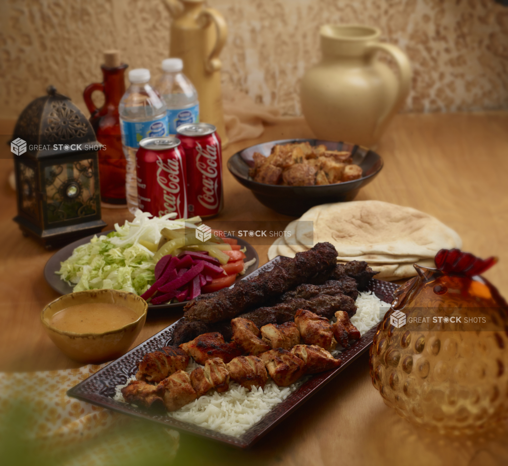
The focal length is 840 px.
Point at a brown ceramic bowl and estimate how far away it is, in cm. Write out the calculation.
Location: (305, 193)
Opposite edges: (238, 180), (380, 171)
Size in the image = √((380 - 238)² + (180 - 171)²) = 142 px
Real size ≈ 19.9 cm
Distance from the camera = focal length × real size / size in the image = 840 × 19.9 / 142 = 117.7 cm
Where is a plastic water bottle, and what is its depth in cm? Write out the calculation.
Location: (140, 125)
Opposite edges: (129, 211), (146, 69)
Size in the image = √((146 - 129)² + (211 - 69)²) = 143 px
Real size ≈ 20.0 cm
Distance from the camera = focal length × real size / size in the image = 840 × 20.0 / 143 = 117.5 cm
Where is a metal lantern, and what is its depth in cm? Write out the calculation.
Location: (56, 171)
Opposite edges: (48, 87), (62, 242)
Size in the image = √((62 - 48)² + (242 - 87)²) = 156 px
Real size ≈ 20.2 cm
Distance from the camera = focal length × real size / size in the image = 840 × 20.2 / 156 = 108.8 cm
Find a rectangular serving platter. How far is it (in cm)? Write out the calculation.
Location: (257, 431)
Opposite edges: (69, 395), (371, 342)
Size in the image = √((371 - 69)² + (395 - 342)²) = 307 px
Real size ≈ 28.7 cm
Distance from the camera = focal length × real size / size in the image = 840 × 28.7 / 307 = 78.5 cm
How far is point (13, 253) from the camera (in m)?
1.112
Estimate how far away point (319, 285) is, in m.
0.959
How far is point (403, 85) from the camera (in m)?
1.396
